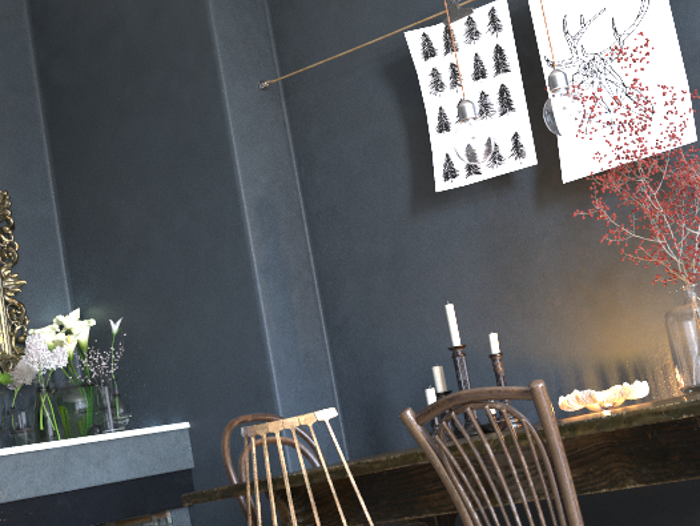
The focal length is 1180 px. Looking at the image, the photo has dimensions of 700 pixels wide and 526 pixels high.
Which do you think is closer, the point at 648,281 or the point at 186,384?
the point at 648,281

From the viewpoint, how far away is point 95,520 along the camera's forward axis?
412cm

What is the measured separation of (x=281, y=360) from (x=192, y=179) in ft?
2.56

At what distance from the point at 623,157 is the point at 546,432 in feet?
4.18

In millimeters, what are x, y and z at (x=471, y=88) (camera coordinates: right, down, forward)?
(399, -571, 3841)

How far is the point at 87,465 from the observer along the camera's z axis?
4127mm

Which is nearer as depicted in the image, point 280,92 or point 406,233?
point 406,233

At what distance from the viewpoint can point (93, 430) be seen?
14.8ft

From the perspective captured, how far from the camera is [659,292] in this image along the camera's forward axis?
350 centimetres

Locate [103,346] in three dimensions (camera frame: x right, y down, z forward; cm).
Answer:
(-99, 34, 482)

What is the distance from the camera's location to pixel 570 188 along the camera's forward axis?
12.1 feet

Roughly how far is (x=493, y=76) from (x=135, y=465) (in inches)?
73.4

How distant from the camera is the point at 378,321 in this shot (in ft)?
13.9

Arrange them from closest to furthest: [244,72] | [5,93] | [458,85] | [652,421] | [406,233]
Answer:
[652,421]
[458,85]
[406,233]
[244,72]
[5,93]

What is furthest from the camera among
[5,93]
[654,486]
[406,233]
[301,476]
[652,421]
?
[5,93]

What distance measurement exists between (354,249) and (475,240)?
545 millimetres

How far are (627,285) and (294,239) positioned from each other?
1.36 meters

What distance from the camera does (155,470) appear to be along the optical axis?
4325 mm

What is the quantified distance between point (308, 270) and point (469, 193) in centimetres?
77

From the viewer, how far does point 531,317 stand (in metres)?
3.80

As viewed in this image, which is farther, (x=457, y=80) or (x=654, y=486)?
(x=457, y=80)

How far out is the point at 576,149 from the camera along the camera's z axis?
11.7 feet

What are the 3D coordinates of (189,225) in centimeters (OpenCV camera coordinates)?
(-60, -14, 447)
